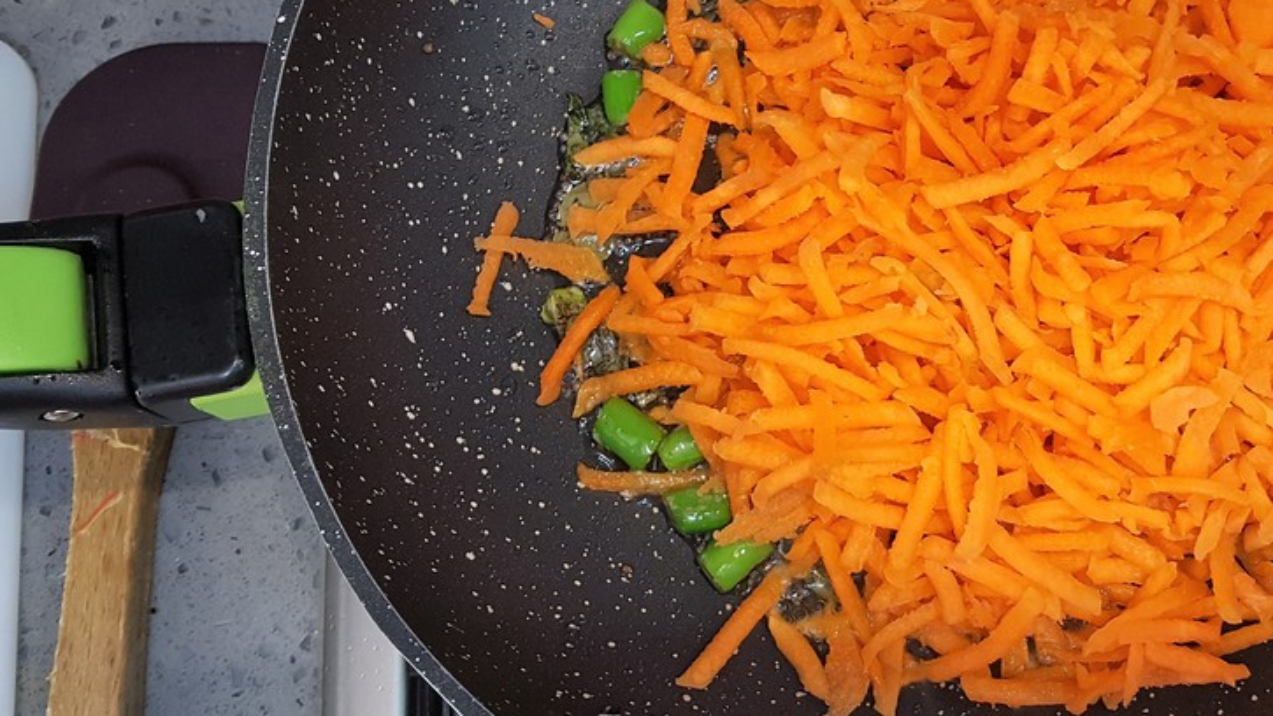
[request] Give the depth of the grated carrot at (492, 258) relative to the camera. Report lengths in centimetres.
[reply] Depth: 33.3 centimetres.
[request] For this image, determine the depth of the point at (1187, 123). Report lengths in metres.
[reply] 0.307 metres.
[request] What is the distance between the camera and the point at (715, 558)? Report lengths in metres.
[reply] Depth: 0.327 metres.
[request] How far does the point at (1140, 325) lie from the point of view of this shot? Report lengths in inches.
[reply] The point at (1140, 325) sits about 11.8 inches away.
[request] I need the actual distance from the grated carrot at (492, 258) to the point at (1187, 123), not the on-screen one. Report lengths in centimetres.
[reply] Straight line: 14.3 centimetres.
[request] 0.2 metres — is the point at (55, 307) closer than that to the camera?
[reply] no
